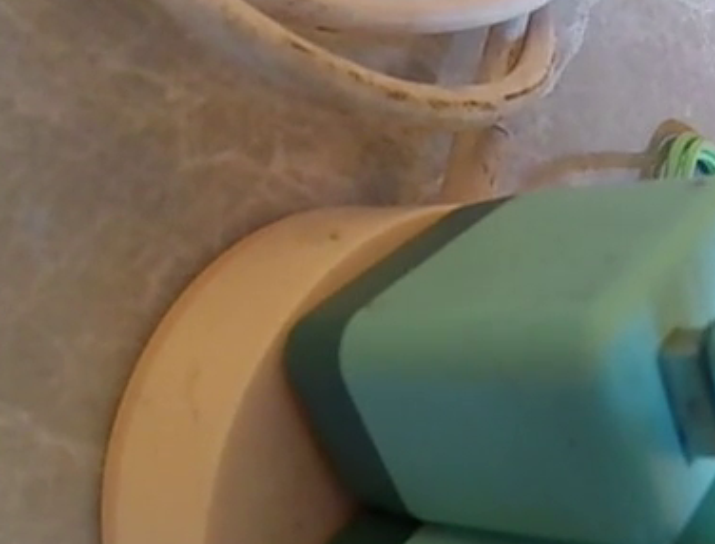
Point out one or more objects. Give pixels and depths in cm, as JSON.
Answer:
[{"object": "round cream socket hub", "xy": [187, 480], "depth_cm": 9.1}]

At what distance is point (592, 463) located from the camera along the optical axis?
0.067 meters

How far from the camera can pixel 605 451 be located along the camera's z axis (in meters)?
0.066

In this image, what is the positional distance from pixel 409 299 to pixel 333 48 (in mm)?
69

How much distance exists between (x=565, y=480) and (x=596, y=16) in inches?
6.10

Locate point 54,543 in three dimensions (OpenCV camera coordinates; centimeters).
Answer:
(-4.5, 3.7, 10.3)

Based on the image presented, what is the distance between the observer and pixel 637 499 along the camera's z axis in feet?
0.218

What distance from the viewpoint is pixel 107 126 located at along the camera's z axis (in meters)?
0.109

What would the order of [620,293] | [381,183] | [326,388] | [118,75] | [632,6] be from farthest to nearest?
[632,6]
[381,183]
[118,75]
[326,388]
[620,293]

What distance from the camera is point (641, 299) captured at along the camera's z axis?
6.6 centimetres

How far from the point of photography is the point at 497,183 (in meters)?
0.167

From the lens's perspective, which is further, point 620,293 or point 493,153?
point 493,153

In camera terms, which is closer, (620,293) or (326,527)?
(620,293)

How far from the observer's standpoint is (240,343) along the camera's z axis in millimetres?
96

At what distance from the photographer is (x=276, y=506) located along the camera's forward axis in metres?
0.092

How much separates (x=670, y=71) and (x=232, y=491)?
0.191 m

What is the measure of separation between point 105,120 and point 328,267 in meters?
0.041

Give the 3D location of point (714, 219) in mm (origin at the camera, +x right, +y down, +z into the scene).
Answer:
(36, -6, 75)
